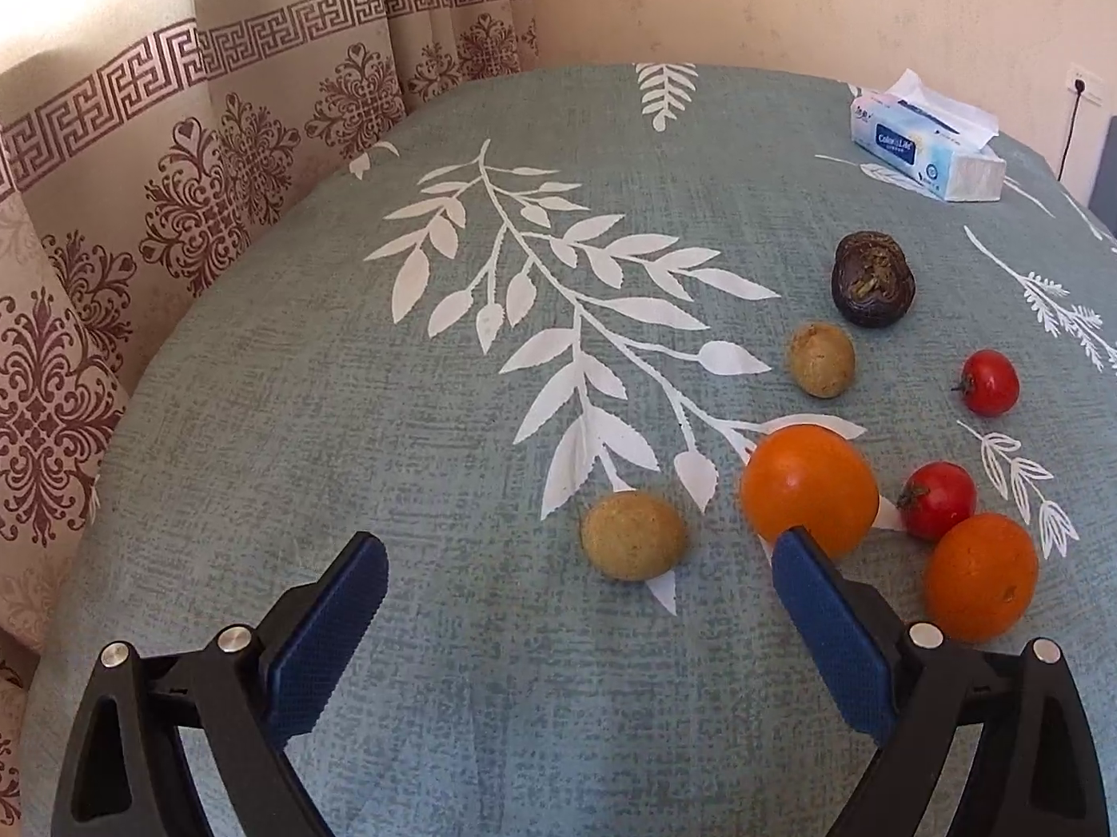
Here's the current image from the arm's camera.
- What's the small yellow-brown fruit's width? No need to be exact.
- 3 centimetres
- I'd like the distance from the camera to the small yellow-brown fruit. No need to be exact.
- 12 centimetres
